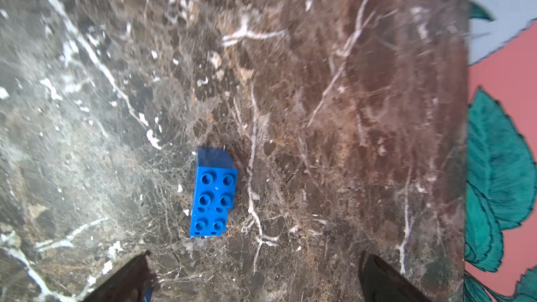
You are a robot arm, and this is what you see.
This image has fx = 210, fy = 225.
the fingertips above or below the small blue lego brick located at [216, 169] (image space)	below
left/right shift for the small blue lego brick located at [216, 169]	left by 31 mm
